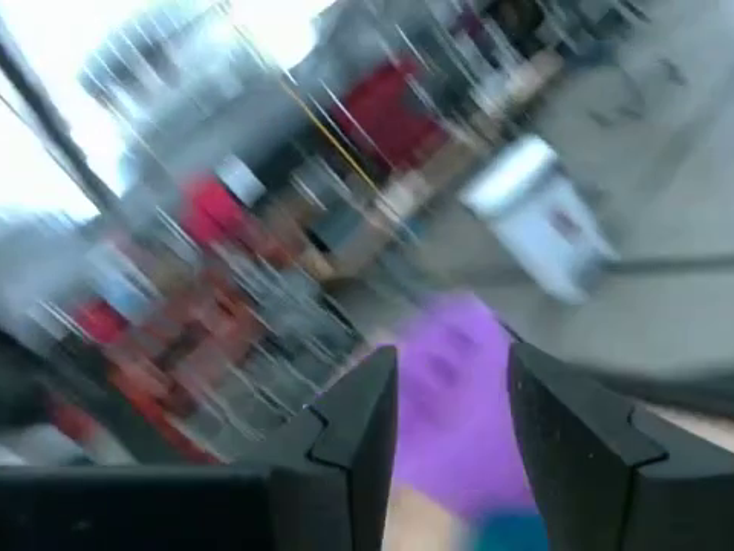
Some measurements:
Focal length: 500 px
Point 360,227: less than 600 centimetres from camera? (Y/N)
Y

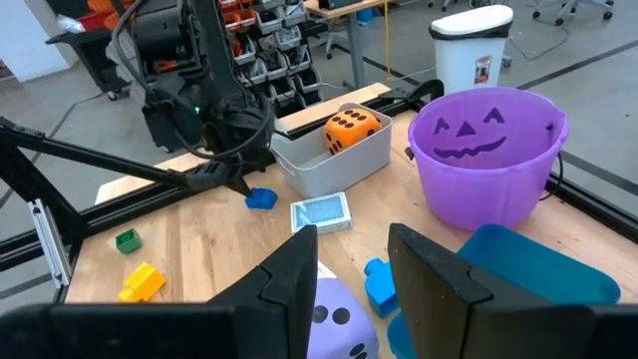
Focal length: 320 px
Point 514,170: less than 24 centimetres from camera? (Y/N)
N

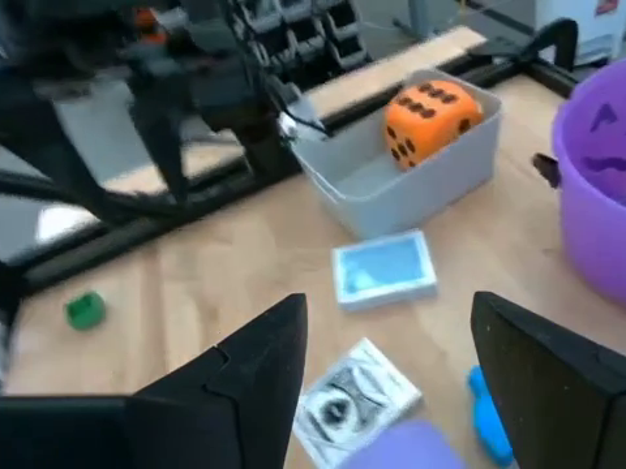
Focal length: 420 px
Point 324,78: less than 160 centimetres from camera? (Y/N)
N

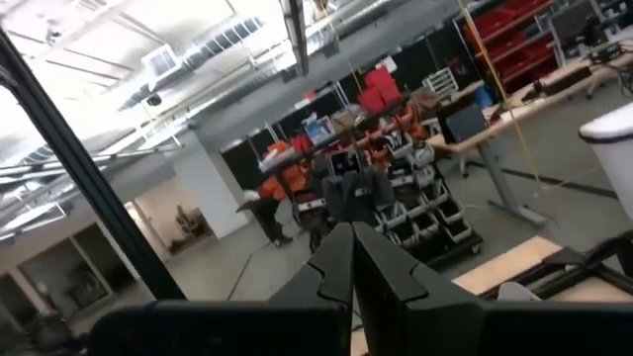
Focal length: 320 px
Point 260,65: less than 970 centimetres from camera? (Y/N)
Y

